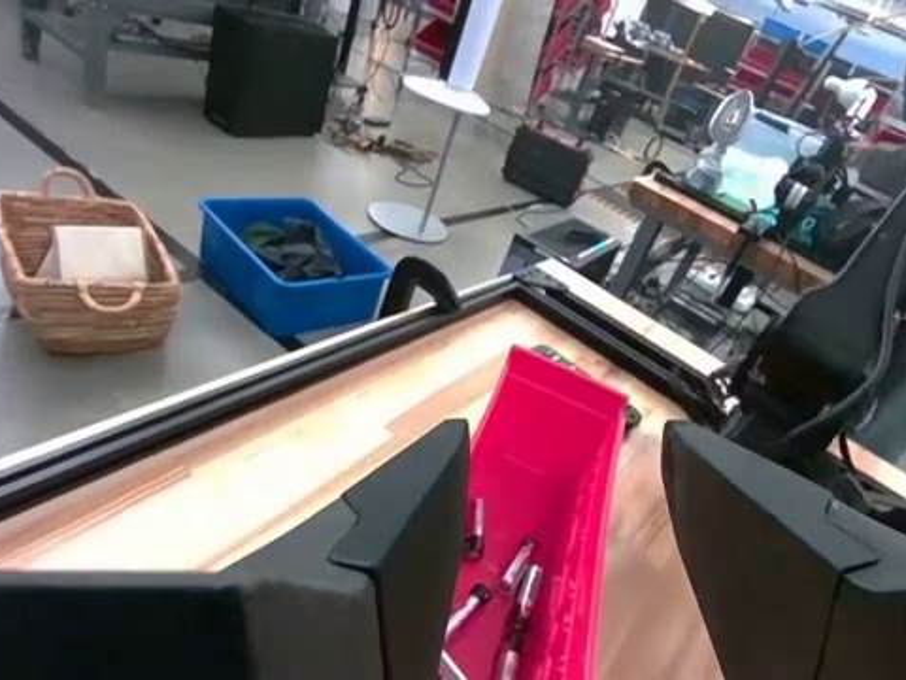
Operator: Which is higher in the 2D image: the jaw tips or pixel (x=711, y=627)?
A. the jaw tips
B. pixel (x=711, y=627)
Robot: A
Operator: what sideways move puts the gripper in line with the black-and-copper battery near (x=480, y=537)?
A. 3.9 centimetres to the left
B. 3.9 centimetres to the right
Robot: A
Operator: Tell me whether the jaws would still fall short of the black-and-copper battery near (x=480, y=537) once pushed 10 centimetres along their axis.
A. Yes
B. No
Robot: A
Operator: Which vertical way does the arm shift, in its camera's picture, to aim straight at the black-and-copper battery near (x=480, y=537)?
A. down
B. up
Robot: A
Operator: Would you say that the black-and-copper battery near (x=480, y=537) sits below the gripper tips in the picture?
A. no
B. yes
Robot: B
